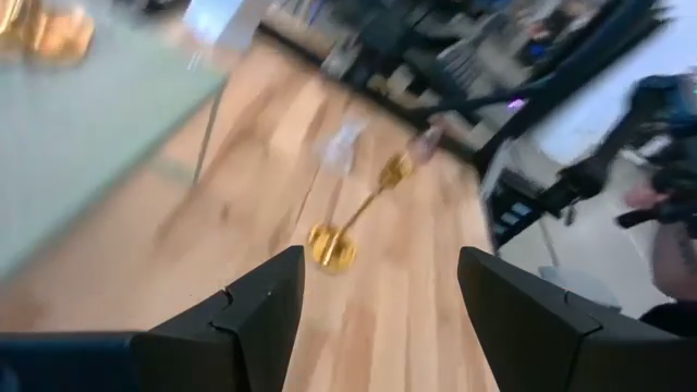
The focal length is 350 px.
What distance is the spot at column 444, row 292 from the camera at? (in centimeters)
49.4 centimeters
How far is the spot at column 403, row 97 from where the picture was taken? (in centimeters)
75.8 centimeters
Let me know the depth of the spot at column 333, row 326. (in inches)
14.5 inches
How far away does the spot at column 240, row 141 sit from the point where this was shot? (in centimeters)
43.4 centimeters
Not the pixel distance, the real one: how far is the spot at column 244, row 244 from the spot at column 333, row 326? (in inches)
4.9 inches
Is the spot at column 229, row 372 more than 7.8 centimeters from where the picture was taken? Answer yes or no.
no
